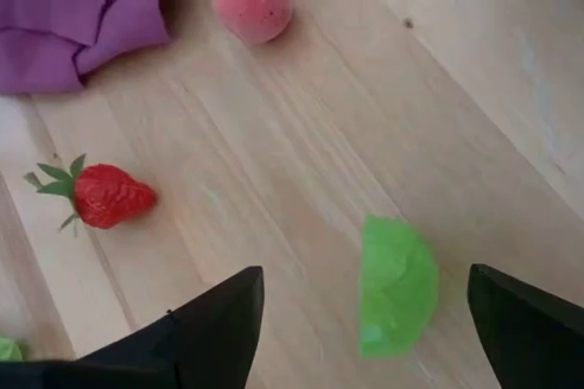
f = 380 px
- Would at least one of these be false in the camera view: 'the small red toy strawberry at (x=108, y=197) is right of the gripper', 'the gripper is left of the small red toy strawberry at (x=108, y=197)'?
- yes
- If the robot was trying to centre the purple cloth at (x=37, y=58), did its aim overshoot to the right?
- yes
- If the purple cloth at (x=37, y=58) were pushed directly away from the centre of the photo, which way would it move in the image, left or right?
- left
